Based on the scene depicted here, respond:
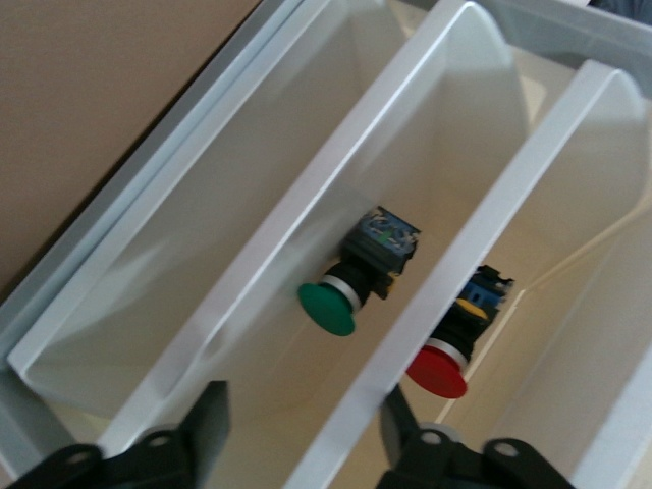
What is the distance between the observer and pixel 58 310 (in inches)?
7.02

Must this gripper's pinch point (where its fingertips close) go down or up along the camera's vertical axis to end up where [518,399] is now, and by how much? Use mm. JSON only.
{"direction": "down", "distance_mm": 24}

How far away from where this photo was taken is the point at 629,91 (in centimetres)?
16.5

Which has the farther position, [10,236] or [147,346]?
[147,346]

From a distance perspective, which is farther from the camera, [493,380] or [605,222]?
[493,380]

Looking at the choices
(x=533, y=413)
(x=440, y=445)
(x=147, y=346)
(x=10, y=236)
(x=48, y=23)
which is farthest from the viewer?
(x=147, y=346)

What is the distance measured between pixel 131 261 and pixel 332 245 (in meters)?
0.105

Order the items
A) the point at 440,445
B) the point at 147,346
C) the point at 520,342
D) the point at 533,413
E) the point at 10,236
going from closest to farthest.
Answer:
the point at 440,445 < the point at 10,236 < the point at 533,413 < the point at 147,346 < the point at 520,342

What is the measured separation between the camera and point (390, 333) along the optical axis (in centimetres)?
14.6

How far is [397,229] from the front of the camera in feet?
0.778

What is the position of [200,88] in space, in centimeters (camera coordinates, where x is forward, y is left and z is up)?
(18.2, 6.0, 7.5)

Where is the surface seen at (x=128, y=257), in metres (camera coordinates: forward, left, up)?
(0.184, 0.094, -0.004)

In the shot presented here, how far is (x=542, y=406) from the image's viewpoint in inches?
7.56

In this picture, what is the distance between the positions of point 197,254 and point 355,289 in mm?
90

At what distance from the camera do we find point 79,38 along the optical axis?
14.0 centimetres

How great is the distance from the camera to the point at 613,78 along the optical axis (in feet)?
0.545

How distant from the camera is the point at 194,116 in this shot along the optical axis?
181 millimetres

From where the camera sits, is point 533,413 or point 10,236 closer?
point 10,236

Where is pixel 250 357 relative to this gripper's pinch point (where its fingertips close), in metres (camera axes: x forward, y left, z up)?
(0.051, 0.033, 0.003)

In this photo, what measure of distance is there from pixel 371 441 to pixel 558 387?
117mm

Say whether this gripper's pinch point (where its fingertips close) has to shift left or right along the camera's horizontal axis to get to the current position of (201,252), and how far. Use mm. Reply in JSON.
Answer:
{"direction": "left", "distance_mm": 61}

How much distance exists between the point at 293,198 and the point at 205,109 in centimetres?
6.8

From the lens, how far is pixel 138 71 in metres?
0.165

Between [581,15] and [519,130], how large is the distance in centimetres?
6.1

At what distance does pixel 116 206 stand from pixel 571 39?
0.209 m

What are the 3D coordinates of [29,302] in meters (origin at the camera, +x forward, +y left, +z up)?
(0.174, 0.133, -0.024)

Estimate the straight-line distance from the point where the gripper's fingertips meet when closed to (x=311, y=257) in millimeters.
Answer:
74
